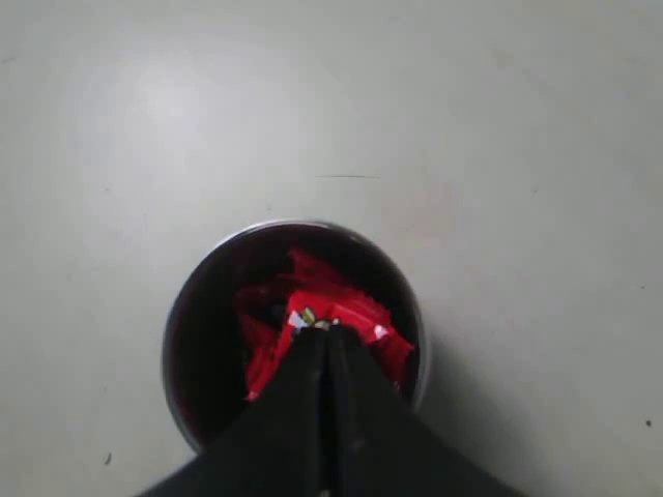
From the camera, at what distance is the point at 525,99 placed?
0.22 meters

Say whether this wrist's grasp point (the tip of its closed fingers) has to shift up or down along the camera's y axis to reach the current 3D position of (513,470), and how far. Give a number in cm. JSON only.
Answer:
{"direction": "down", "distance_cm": 5.4}

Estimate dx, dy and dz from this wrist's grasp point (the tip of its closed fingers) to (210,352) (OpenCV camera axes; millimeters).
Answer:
(-31, 1, 15)

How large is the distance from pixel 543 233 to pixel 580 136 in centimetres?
4.5

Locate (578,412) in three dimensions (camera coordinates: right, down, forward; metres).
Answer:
(0.088, 0.066, 0.183)

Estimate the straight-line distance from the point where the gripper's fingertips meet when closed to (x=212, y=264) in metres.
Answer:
0.04

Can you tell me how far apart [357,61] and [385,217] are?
0.257 feet

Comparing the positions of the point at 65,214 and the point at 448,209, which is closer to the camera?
the point at 448,209

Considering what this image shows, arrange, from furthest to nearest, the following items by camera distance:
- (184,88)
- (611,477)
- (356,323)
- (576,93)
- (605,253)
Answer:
(184,88) → (576,93) → (605,253) → (611,477) → (356,323)

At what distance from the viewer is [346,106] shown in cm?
23.4

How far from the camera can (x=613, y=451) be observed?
178 millimetres

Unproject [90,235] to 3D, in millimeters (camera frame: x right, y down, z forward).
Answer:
(-109, 4, 233)

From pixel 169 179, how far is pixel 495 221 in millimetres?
145

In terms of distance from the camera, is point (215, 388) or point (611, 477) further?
point (611, 477)

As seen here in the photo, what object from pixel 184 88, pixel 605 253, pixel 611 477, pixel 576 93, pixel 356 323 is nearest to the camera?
pixel 356 323

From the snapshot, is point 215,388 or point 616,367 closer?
point 215,388

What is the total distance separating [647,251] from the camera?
0.20 metres

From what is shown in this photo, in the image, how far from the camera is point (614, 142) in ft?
0.69

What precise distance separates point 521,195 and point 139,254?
0.17 metres

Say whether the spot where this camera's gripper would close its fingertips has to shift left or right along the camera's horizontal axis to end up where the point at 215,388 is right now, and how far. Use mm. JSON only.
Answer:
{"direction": "left", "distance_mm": 30}

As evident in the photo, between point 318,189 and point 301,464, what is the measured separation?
0.17 m

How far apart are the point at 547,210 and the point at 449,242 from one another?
0.04 metres

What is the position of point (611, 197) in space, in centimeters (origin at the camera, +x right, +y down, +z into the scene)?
(11.1, -1.2, 20.4)

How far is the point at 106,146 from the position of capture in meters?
0.25

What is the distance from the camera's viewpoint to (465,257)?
20.5cm

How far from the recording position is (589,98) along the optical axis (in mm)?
217

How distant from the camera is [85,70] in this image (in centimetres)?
26.1
